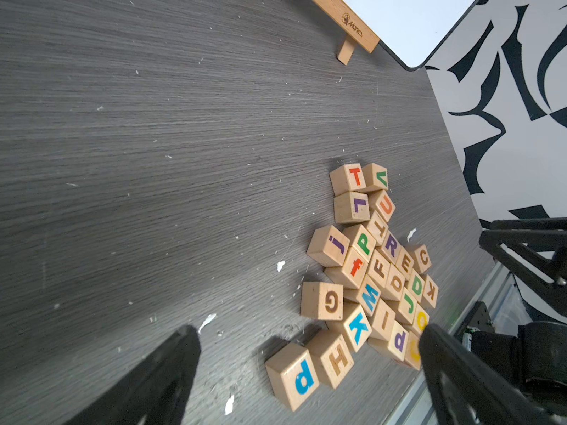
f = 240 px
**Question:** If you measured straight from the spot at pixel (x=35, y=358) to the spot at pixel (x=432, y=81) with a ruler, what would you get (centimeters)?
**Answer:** Around 81.9 cm

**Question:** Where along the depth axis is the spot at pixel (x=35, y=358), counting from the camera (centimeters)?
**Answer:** Around 14.7 cm

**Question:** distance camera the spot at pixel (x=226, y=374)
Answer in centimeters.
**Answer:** Around 19.2 cm

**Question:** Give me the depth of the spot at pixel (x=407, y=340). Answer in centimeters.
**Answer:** Around 26.2 cm

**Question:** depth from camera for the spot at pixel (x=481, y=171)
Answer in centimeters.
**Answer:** Around 55.3 cm

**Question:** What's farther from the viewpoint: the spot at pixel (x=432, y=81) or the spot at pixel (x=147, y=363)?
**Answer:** The spot at pixel (x=432, y=81)

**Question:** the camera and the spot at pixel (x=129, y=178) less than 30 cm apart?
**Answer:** Yes

